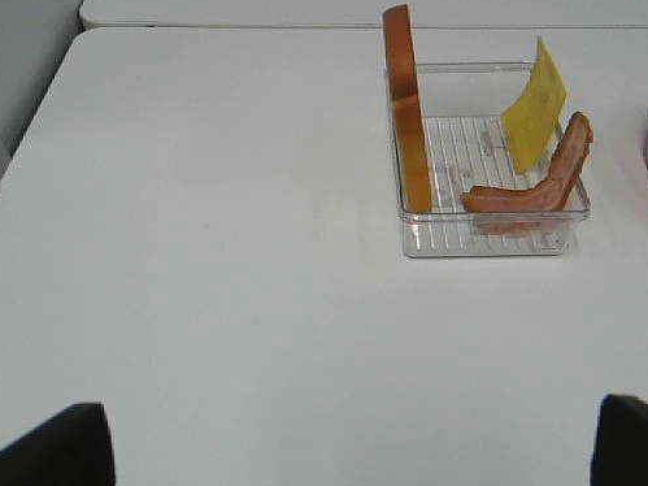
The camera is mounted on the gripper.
What advance is still needed to bring the fingertips level with the longer bacon strip at (549, 194)?
[A] 177.9 cm
[B] 37.9 cm
[C] 106.3 cm
[D] 63.5 cm
Answer: [B]
Is the gripper more to the left than the longer bacon strip at (549, 194) is?
[A] Yes
[B] No
Answer: [A]
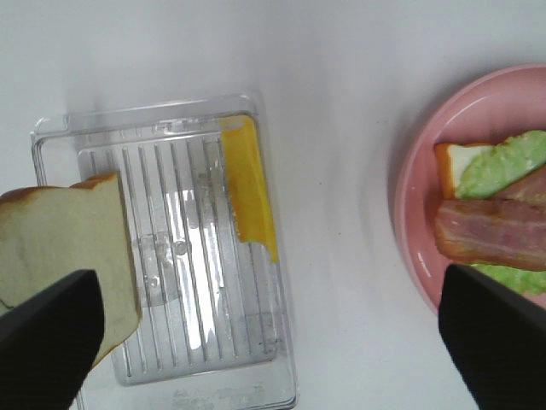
What advance is still needed to bring the fingertips level with the longer bacon strip at (497, 232)?
[A] 9.9 cm
[B] 15.1 cm
Answer: [B]
Is the gripper more to the left than the longer bacon strip at (497, 232) is?
[A] Yes
[B] No
Answer: [A]
